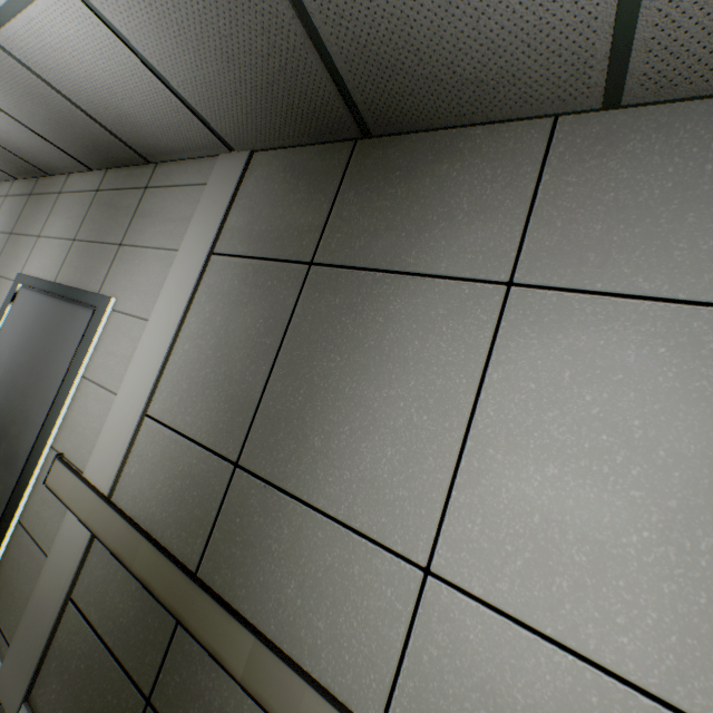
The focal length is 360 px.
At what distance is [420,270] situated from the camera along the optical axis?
145 centimetres

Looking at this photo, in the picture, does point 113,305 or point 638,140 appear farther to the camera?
point 113,305

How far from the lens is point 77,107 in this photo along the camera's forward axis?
2375 mm

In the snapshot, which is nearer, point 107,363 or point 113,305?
point 107,363

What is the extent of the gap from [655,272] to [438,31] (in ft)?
3.45

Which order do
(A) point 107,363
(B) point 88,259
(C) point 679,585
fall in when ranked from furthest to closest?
(B) point 88,259
(A) point 107,363
(C) point 679,585

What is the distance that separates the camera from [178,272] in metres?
2.19

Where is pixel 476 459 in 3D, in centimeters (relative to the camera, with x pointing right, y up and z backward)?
(39, -34, -116)

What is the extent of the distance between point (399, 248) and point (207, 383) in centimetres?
117

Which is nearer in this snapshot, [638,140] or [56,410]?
[638,140]

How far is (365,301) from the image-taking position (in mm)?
1528

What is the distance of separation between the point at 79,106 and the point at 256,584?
10.1 feet

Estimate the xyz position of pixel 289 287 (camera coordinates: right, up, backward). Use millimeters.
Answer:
(-333, 338, -1761)

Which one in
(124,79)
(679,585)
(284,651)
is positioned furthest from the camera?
(124,79)

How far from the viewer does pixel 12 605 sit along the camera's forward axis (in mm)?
2068

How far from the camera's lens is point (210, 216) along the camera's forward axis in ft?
7.21

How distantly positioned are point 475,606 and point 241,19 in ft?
7.28

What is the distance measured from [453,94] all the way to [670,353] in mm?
1199

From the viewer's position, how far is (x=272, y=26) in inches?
53.9

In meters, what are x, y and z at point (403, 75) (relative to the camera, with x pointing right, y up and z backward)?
(0.18, 1.09, -1.38)

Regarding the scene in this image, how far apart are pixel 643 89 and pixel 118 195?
3429 millimetres

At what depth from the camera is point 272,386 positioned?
64.4 inches

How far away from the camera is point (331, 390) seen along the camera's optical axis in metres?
1.48
